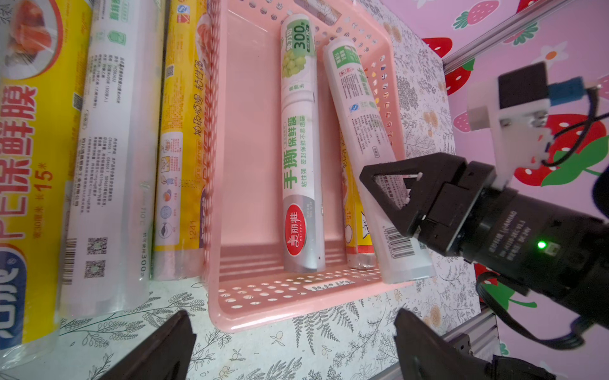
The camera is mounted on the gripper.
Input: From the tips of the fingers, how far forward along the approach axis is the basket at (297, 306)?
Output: 5.2 centimeters or so.
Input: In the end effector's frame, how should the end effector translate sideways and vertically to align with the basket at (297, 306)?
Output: Move 0.1 centimeters left and 6.3 centimeters down.
